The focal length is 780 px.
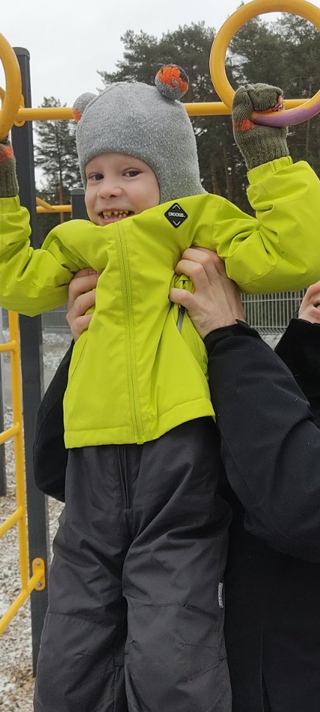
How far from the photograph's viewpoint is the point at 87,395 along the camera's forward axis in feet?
4.43

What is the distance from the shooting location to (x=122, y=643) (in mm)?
1315

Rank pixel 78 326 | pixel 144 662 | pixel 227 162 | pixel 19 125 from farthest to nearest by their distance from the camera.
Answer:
pixel 227 162 → pixel 19 125 → pixel 78 326 → pixel 144 662

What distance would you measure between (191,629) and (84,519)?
10.5 inches

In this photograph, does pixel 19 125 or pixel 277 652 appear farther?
pixel 19 125

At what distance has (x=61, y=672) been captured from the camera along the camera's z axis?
1263 millimetres

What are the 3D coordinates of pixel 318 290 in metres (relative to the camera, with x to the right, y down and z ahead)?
(0.29, -0.12, 1.43)

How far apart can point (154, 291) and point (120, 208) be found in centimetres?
20

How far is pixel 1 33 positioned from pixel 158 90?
32cm

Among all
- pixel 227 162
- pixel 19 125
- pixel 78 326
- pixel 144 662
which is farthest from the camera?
pixel 227 162

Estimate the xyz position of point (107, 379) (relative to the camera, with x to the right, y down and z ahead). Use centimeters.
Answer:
(-9, 4, 133)

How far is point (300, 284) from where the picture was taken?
4.28 feet

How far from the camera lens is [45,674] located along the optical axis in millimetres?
1279

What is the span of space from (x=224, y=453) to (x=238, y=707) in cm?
39

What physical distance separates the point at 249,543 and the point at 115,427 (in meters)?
0.29

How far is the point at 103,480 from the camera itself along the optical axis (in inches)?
52.1

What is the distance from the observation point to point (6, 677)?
3.63 metres

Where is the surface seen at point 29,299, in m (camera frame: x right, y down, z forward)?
(-0.26, -0.11, 1.55)

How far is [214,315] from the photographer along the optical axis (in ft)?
4.37

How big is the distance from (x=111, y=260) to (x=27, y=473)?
2238 mm

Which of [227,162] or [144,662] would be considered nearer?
[144,662]

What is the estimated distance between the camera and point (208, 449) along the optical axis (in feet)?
4.24

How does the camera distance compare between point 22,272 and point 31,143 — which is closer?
point 22,272
